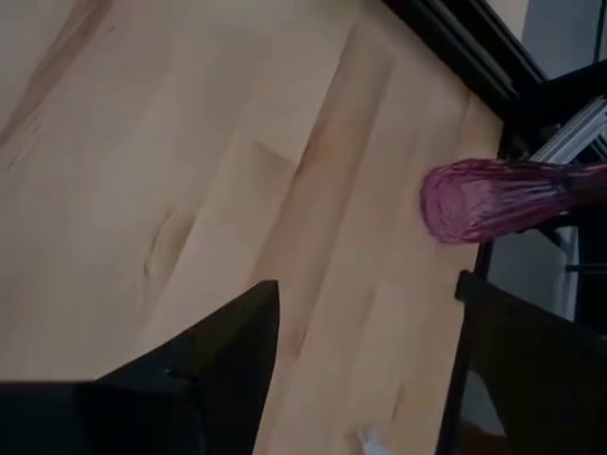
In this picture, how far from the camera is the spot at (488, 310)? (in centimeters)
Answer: Roughly 8.9 centimeters.
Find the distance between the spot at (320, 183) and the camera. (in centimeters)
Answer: Roughly 27.4 centimeters from the viewpoint.
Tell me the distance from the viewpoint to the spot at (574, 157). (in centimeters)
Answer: 36.7 centimeters or so.
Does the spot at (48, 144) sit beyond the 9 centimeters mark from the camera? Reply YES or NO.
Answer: YES.
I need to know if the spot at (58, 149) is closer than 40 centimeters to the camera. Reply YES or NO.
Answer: YES.
